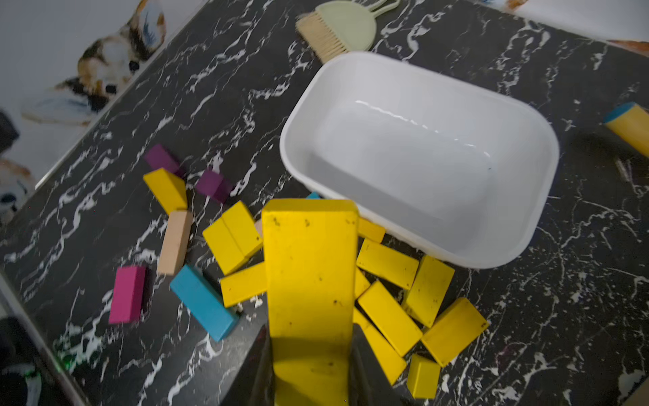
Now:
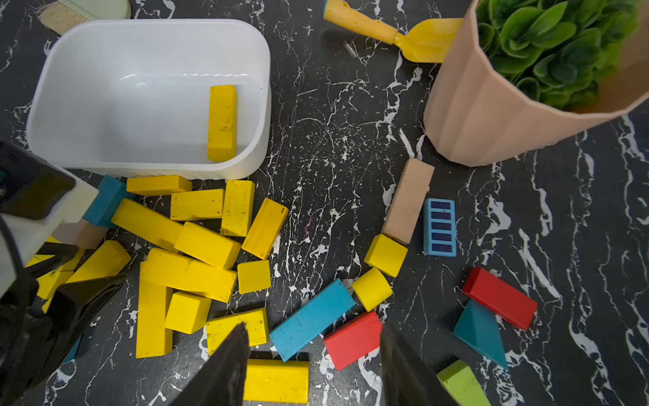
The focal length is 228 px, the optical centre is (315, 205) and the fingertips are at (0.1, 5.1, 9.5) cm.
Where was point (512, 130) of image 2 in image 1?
out of view
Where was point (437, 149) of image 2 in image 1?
out of view
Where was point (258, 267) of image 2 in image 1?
[431, 370]
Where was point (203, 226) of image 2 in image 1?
[392, 294]
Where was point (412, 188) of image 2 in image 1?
out of view
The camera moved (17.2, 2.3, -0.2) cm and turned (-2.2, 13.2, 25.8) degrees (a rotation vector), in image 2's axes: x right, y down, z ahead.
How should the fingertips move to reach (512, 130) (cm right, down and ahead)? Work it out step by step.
In image 1: out of view, so can't triangulate
Depth by eye ≈ 18.2 cm
Right of the camera ≈ 15.8 cm
Down from the camera ≈ -5.6 cm
From the fingertips = (right, down, depth) − fingertips = (15.8, -5.6, 18.2) − (0.1, 5.1, 9.5) = (15.7, -10.7, 8.7) cm
Between the fingers? no
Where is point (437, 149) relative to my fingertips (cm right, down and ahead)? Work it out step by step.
In image 1: out of view, so can't triangulate
Depth by eye ≈ 27.0 cm
Right of the camera ≈ 14.5 cm
Down from the camera ≈ -6.3 cm
From the fingertips = (right, down, depth) − fingertips = (14.5, -6.3, 27.0) − (0.1, 5.1, 9.5) = (14.4, -11.4, 17.5) cm
Between the fingers? no
